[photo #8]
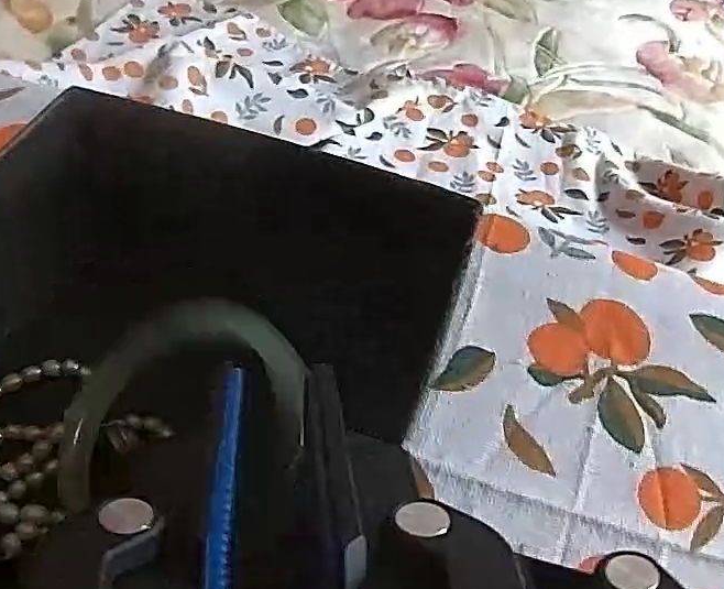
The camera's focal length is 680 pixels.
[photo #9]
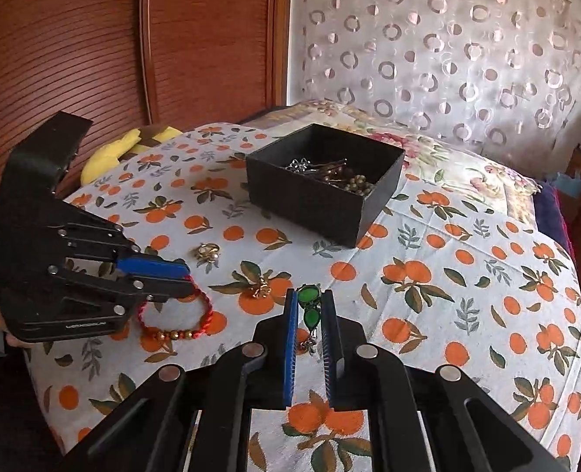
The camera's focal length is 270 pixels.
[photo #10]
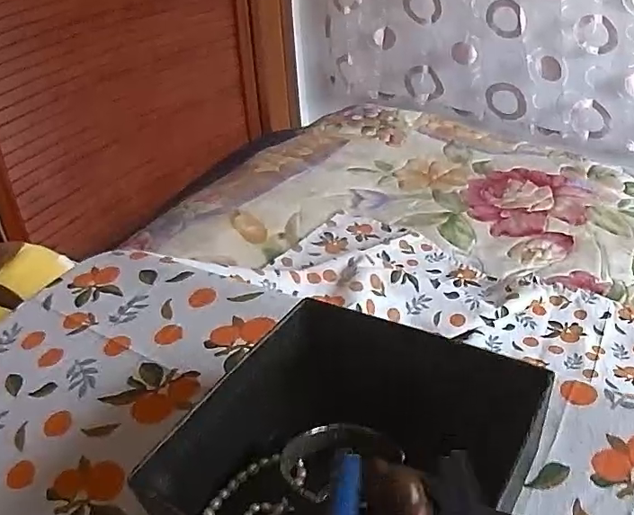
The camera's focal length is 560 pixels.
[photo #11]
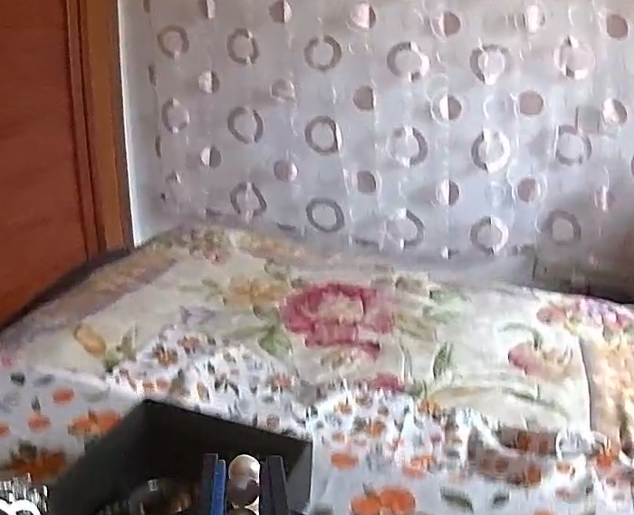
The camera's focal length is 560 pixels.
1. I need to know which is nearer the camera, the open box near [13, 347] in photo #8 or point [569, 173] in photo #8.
The open box near [13, 347] in photo #8 is in front.
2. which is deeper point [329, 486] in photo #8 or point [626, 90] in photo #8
point [626, 90] in photo #8
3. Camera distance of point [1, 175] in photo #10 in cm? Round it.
It's roughly 82 cm from the lens.
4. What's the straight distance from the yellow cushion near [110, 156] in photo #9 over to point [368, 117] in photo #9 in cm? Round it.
Best guess: 126 cm.
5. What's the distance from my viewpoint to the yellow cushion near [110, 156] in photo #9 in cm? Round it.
Around 50 cm.
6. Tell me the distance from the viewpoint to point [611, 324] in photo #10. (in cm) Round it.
Looks like 69 cm.
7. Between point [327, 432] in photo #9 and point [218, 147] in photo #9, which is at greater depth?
Point [218, 147] in photo #9 is further away.
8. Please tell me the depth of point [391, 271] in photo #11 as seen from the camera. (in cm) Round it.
The camera is 145 cm from point [391, 271] in photo #11.
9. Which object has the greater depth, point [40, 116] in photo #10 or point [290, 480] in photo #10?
Point [40, 116] in photo #10 is further away.
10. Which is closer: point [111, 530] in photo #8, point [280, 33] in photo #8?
Point [111, 530] in photo #8, I think.
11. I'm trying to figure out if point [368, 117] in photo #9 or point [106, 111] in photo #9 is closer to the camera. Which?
Point [106, 111] in photo #9 is nearer the lens.
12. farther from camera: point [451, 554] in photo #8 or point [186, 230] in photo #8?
Point [186, 230] in photo #8.
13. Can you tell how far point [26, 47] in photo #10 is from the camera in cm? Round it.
Its depth is about 81 cm.
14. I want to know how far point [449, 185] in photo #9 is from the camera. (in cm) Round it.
Estimated at 85 cm.
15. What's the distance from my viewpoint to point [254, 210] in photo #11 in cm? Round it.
Depth: 233 cm.
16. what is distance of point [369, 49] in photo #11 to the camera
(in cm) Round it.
Close to 199 cm.
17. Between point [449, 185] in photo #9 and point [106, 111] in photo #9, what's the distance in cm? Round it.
That's roughly 124 cm.
